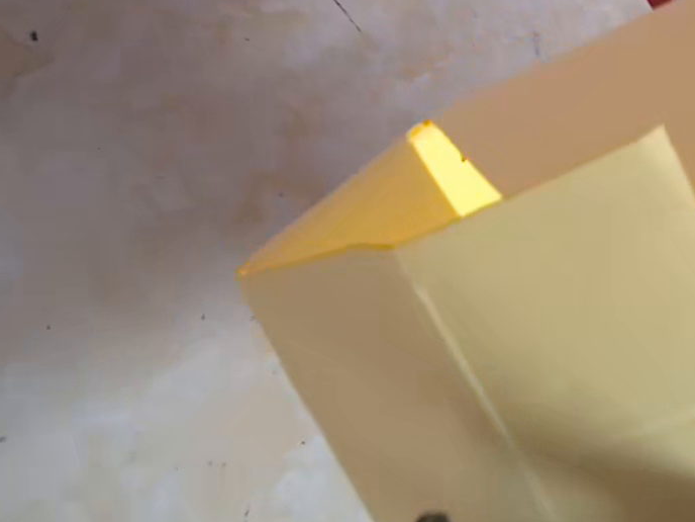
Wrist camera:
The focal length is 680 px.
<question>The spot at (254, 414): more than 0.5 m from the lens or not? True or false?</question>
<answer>False.</answer>
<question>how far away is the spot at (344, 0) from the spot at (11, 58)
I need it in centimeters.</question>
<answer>Roughly 17 cm.</answer>
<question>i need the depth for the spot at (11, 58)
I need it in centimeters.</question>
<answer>Roughly 33 cm.</answer>
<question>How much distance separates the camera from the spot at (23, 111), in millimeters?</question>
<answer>Roughly 328 mm.</answer>
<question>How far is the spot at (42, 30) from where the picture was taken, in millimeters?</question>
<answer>Roughly 341 mm.</answer>
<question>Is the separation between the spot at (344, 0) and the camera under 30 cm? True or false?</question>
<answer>False.</answer>
